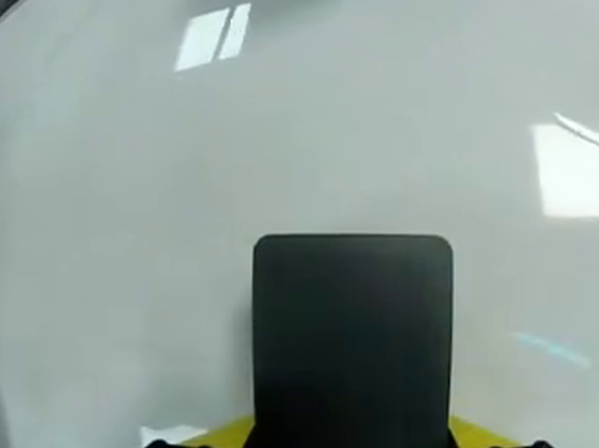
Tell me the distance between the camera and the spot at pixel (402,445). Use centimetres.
about 7.8cm

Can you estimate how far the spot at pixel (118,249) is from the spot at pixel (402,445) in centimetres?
about 13.3cm

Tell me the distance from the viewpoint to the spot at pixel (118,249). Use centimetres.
about 15.2cm

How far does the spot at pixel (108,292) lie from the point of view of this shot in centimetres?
about 14.9cm

